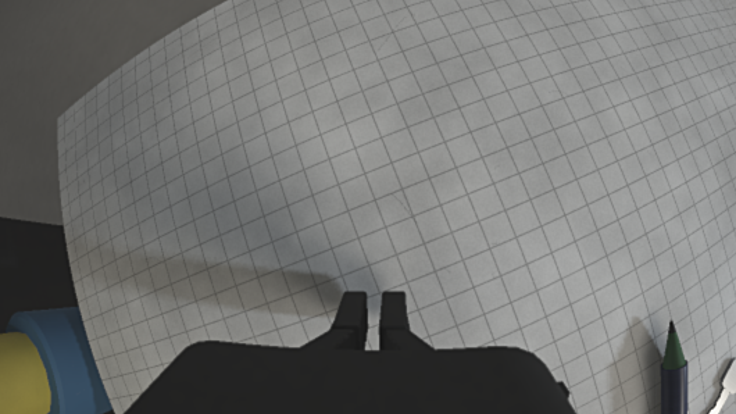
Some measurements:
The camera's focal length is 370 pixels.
### Relative to the hand, does the key fall on the left or right? Reply in plain English.
Right, I think.

### Can you tell which is nearer the fingertips, the spot at (635, 141) or the spot at (715, 13)? Reply in plain English.
The spot at (635, 141) is closer.

### alignment move for the marker? Reply in plain English.
The offset is 145 mm right and 47 mm down.

### How far are the pincers' tips from the spot at (664, 260)? Reply in plain English.
My estimate: 144 mm.

### Relative to the claw's center line in the wrist camera, how far up or down is the key? Reply in plain English.
58 mm down relative to the gripper axis.

